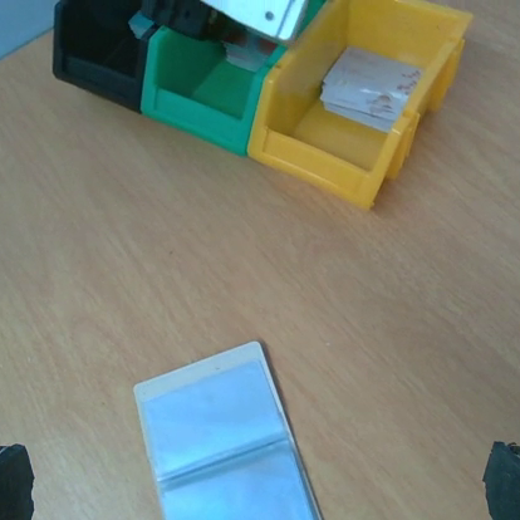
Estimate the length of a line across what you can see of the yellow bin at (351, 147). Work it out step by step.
Actual size ≈ 12.1 cm
Edges: (286, 52), (421, 113)
Apparent size = √((421 − 286)² + (113 − 52)²) = 148 px
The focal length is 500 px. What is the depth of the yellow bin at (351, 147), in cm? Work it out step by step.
Distance from the camera = focal length × actual size / apparent size = 500 × 12.1 / 148 = 40.9 cm
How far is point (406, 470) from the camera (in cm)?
33.5
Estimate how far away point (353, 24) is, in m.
0.460
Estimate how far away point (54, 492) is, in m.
0.359
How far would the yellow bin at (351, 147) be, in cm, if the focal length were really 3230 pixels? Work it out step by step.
Distance from the camera = focal length × actual size / apparent size = 3230 × 12.1 / 148 = 264.1 cm
